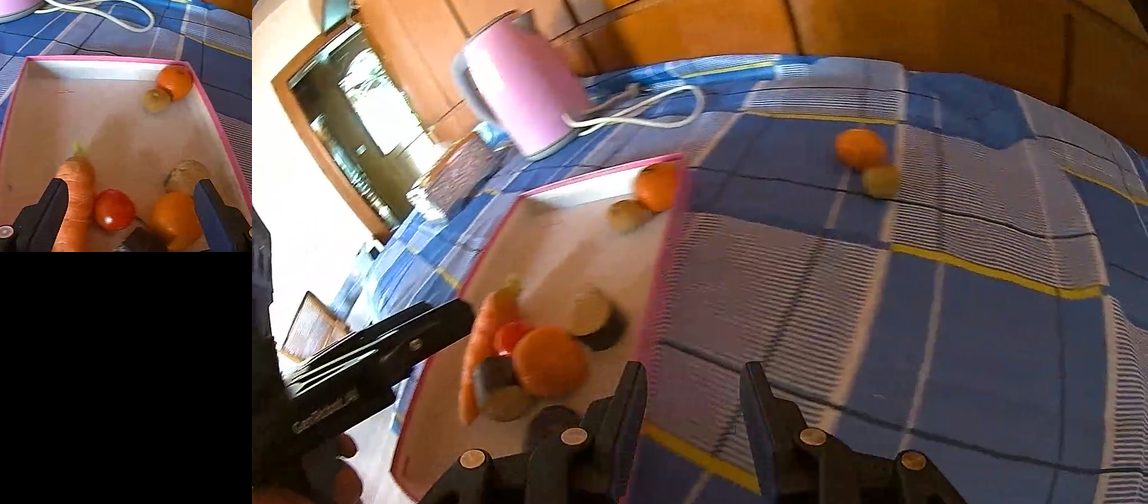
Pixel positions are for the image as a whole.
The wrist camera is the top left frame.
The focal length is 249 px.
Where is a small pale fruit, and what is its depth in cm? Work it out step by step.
Pixel: (156, 100)
Opposite edges: (144, 108), (167, 92)
Apparent size = sqrt((167 - 144)**2 + (108 - 92)**2) = 28 px
Real size ~ 2.9 cm
Distance = focal length * real size / apparent size = 249 * 2.9 / 28 = 25.8 cm
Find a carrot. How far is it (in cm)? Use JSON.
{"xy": [74, 223], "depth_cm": 14.6}
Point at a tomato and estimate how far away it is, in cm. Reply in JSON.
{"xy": [114, 209], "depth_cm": 15.9}
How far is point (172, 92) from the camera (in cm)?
25.8
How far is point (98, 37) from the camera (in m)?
0.354
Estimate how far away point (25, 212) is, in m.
0.084
